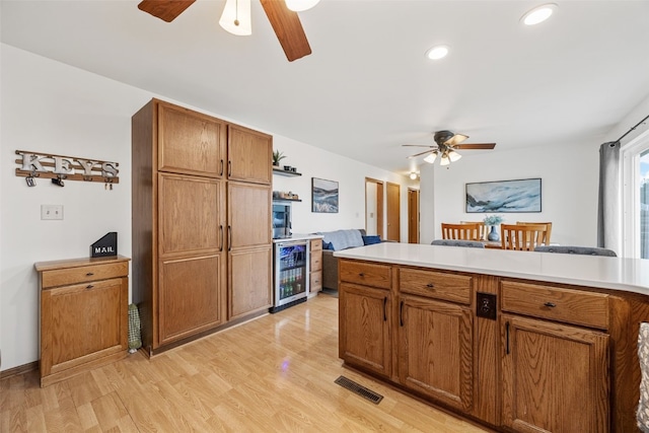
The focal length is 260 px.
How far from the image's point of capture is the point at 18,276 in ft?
6.43

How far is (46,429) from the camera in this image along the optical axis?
1.46 meters

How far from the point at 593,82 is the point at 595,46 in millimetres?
782

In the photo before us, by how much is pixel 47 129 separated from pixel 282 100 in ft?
6.68

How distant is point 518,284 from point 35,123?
11.6 ft

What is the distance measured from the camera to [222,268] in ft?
8.68

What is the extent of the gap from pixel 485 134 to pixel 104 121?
4.93 m

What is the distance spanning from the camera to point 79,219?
2232 mm

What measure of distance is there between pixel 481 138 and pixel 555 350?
3958 mm

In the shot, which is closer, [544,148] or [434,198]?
[544,148]

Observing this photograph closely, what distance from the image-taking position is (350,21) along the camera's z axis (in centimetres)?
169

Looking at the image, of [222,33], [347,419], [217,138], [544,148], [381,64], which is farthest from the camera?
[544,148]

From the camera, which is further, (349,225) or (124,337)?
(349,225)

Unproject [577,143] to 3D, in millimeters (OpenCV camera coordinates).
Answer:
(4495, -1297, 4559)

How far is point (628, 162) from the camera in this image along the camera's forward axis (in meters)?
3.46

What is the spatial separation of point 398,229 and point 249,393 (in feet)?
22.0

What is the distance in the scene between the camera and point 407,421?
1503 mm

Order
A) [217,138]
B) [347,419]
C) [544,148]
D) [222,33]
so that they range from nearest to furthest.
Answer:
[347,419]
[222,33]
[217,138]
[544,148]

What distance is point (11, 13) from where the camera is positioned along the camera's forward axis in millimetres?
1644

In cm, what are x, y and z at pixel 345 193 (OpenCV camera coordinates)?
(46, -51, 565)

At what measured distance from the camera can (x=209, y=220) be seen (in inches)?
100

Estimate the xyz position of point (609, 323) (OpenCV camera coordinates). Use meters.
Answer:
(1.23, 0.46, 1.11)

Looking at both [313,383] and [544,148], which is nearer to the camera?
[313,383]
